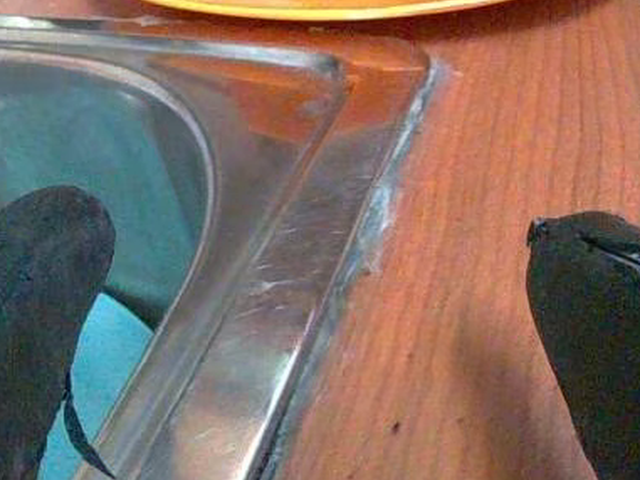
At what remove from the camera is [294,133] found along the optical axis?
18.9cm

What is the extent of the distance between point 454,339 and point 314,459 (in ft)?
0.121

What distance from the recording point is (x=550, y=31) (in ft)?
0.764

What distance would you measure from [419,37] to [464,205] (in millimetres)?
89

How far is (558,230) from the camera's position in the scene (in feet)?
0.320

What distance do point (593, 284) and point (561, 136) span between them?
4.30 inches

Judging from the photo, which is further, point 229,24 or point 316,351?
point 229,24

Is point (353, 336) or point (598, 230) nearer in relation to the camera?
point (598, 230)

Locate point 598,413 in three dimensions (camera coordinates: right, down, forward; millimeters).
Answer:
(34, 21, 90)

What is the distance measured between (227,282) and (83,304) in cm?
5.5

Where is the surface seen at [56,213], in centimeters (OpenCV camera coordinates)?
(-3.4, -0.3, 8.6)

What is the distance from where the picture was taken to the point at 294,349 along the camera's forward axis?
13.1cm

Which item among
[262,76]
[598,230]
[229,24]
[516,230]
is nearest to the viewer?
[598,230]

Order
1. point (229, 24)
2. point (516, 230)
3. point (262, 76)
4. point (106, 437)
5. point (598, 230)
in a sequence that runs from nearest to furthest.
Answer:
point (598, 230)
point (106, 437)
point (516, 230)
point (262, 76)
point (229, 24)

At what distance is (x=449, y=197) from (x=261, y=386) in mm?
72

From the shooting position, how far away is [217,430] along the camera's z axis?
0.120m

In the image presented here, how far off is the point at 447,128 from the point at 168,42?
0.109 metres

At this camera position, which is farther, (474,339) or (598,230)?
(474,339)

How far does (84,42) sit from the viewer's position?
248 millimetres

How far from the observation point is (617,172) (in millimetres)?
174

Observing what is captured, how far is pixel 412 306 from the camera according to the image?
0.145 m

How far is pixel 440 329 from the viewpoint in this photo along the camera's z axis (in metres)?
0.140

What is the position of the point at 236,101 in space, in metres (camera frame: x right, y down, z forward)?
(-0.026, -0.043, 0.206)
